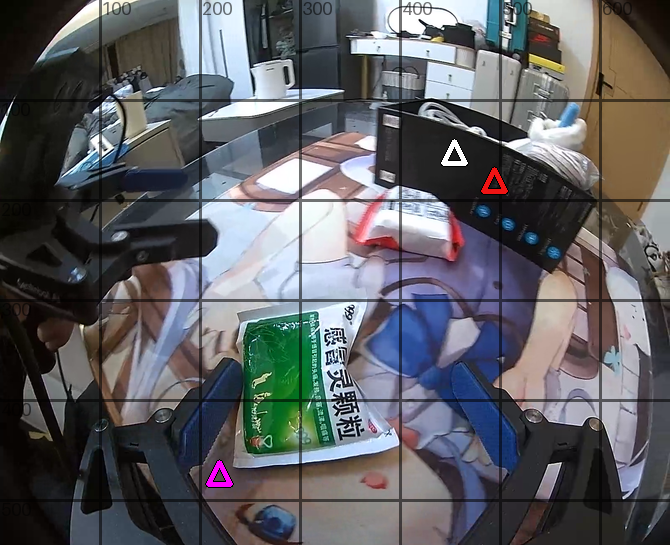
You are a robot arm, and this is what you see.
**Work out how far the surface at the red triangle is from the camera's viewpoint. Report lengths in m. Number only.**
0.146

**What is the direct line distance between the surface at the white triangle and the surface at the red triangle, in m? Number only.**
0.035

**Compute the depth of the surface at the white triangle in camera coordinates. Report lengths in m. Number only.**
0.152

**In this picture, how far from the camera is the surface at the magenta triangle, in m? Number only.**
0.084

